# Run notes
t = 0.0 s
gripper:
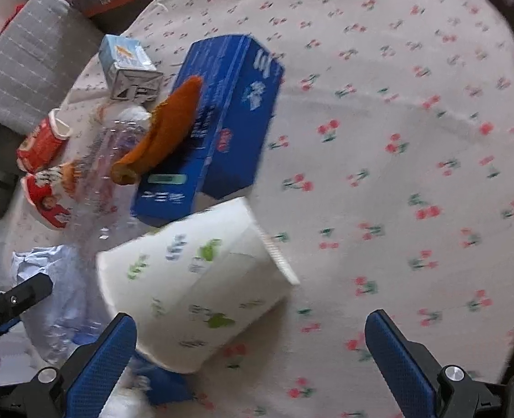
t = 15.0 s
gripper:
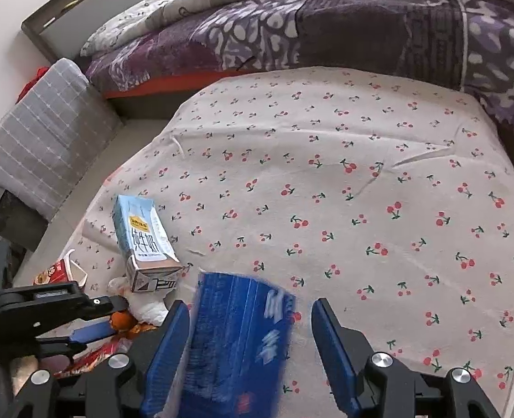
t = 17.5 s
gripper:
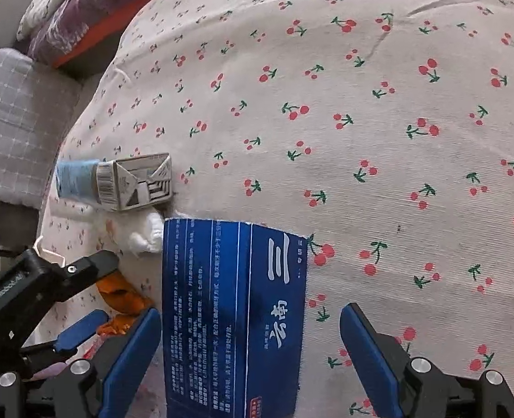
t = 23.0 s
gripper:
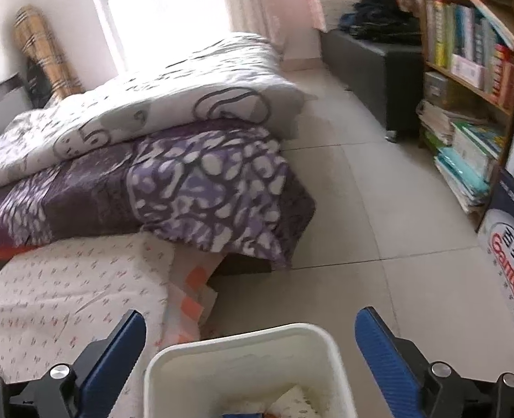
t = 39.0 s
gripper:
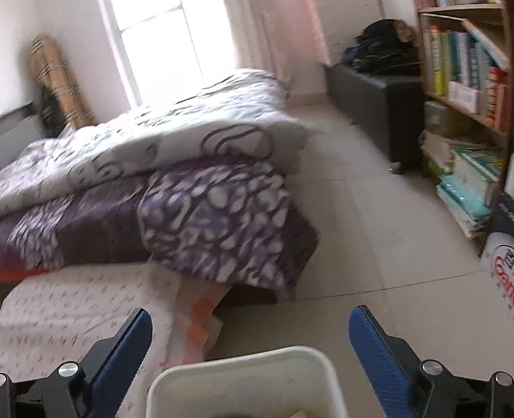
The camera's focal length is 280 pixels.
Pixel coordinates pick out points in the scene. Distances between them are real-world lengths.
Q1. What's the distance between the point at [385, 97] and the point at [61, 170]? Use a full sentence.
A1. In the real scene, the point at [385, 97] and the point at [61, 170] are separated by 1111 mm, point to point.

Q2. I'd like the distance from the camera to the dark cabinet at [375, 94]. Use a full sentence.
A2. Along the camera's viewing axis, the dark cabinet at [375, 94] is 992 mm out.

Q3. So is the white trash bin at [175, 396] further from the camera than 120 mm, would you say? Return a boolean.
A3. True

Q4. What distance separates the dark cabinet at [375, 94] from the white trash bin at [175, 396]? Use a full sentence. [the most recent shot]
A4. The white trash bin at [175, 396] lies at a distance from the dark cabinet at [375, 94] of about 1150 mm.

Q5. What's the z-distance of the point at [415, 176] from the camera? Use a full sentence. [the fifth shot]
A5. The point at [415, 176] appears at a camera distance of 1042 mm.

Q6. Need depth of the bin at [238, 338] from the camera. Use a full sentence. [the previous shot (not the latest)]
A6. The range from the camera to the bin at [238, 338] is 295 mm.

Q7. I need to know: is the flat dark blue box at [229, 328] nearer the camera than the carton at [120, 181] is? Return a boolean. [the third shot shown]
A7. True

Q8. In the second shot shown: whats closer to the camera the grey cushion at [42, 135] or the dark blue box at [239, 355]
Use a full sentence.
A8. Looking at the grey cushion at [42, 135] and the dark blue box at [239, 355], the camera sits closer to the dark blue box.

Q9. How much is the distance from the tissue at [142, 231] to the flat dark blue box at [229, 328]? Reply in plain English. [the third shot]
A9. Straight-line distance, the tissue at [142, 231] to the flat dark blue box at [229, 328]: 98 mm.

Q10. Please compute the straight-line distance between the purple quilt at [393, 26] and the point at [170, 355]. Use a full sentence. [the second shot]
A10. The distance separating the purple quilt at [393, 26] and the point at [170, 355] is roughly 445 mm.

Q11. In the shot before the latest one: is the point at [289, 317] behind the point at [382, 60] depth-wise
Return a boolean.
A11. False

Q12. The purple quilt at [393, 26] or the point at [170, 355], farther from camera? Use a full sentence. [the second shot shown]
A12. Between the purple quilt at [393, 26] and the point at [170, 355], the more distant from the lens is the purple quilt at [393, 26].

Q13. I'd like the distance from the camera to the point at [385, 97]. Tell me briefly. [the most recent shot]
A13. The point at [385, 97] sits 890 mm from the camera.

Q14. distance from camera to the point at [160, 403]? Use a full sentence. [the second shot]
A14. As far as I can tell, the point at [160, 403] is 69 mm from the camera.

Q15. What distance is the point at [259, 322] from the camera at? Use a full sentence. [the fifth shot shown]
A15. Along the camera's viewing axis, the point at [259, 322] is 641 mm out.

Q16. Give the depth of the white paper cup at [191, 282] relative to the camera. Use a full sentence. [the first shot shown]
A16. The depth of the white paper cup at [191, 282] is 113 mm.

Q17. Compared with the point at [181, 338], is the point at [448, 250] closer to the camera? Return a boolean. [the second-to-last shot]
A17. False

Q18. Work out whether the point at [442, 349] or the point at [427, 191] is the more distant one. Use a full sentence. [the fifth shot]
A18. Of the point at [442, 349] and the point at [427, 191], the more remote from the camera is the point at [427, 191].

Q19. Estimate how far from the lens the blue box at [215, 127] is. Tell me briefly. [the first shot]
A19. The blue box at [215, 127] sits 162 mm from the camera.

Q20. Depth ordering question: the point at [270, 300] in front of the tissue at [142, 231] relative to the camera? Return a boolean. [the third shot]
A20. True

